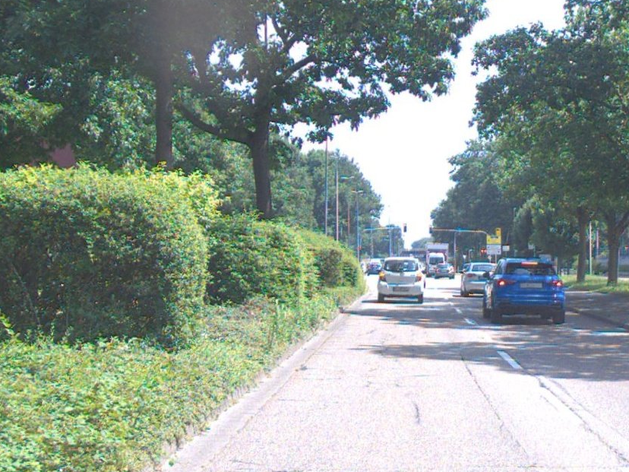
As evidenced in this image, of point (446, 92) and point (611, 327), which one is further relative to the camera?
point (446, 92)

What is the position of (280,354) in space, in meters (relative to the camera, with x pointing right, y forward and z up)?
(-0.48, 17.61, -1.61)

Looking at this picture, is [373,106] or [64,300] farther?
[373,106]

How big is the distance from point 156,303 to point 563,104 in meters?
23.0

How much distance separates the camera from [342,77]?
128 ft

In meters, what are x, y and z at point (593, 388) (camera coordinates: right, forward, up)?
(3.48, 15.07, -1.81)

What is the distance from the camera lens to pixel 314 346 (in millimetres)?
21453

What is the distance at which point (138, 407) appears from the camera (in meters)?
8.78

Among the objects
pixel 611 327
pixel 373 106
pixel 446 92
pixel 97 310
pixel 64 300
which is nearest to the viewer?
pixel 97 310

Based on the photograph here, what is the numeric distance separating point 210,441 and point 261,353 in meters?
5.95

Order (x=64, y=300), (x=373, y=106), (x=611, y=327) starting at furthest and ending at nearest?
(x=373, y=106) > (x=611, y=327) > (x=64, y=300)

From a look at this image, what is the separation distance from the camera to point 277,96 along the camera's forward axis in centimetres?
3217

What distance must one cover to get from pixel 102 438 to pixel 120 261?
499 centimetres

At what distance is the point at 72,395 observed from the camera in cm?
871

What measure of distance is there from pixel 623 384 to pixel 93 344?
6.97 meters

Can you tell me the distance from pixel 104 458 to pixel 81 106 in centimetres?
3970

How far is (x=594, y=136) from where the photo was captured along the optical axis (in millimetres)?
42247

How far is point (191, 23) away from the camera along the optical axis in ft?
63.1

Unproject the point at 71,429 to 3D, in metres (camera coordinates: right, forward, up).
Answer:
(-1.54, 7.97, -1.18)

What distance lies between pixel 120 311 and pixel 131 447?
4.57 metres

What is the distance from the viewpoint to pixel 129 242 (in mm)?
12527

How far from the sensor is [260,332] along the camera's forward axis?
59.4 feet

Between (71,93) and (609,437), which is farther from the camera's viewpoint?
(71,93)
